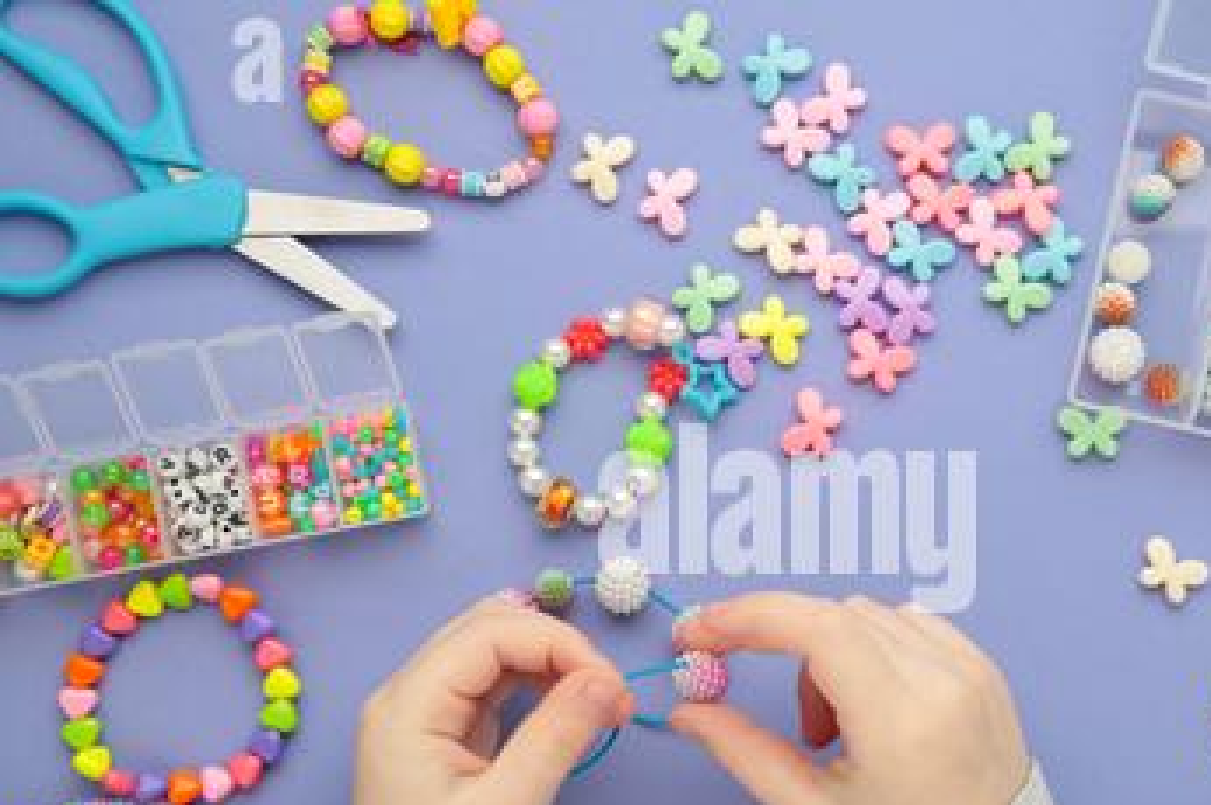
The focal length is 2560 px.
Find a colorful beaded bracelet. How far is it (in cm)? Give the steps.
Position in the image: (106, 649)
Endpoints: (61, 736), (292, 652)
Size in pixels = √((292 - 61)² + (736 - 652)²) = 246 px
Physical size ≈ 7.2 cm
Distance = focal length × physical size / size in pixels = 2560 × 7.2 / 246 = 74.9 cm
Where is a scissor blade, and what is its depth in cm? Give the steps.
Position in the image: (327, 218)
Endpoints: (246, 215), (428, 222)
Size in pixels = √((428 - 246)² + (222 - 215)²) = 182 px
Physical size ≈ 5.3 cm
Distance = focal length × physical size / size in pixels = 2560 × 5.3 / 182 = 74.5 cm
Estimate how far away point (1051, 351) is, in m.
0.78
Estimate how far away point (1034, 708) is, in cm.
77.4
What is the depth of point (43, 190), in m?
0.76
